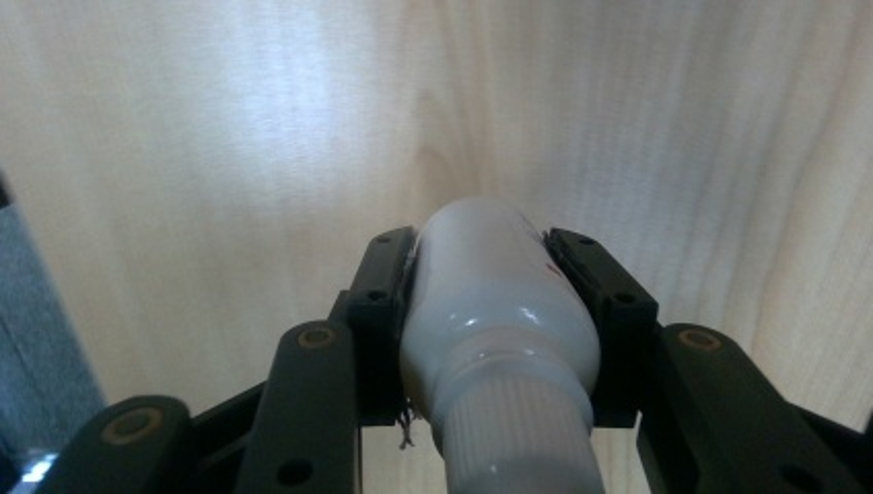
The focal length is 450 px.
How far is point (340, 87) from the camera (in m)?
0.12
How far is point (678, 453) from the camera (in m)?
0.06
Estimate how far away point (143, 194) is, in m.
0.13
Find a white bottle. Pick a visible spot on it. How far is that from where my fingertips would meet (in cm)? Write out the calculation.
Where the fingertips would meet: at (470, 281), depth ~ 11.2 cm
White bottle: at (499, 346), depth ~ 6.7 cm
Forward = object depth - fingertip depth = 6.7 - 11.2 = -4.5 cm
Right of the fingertips ~ 0.1 cm
Down from the fingertips ~ 0.6 cm
Distance = sqrt(forward**2 + right**2 + down**2) = sqrt((-4.5)**2 + 0.1**2 + 0.6**2) = 4.5 cm
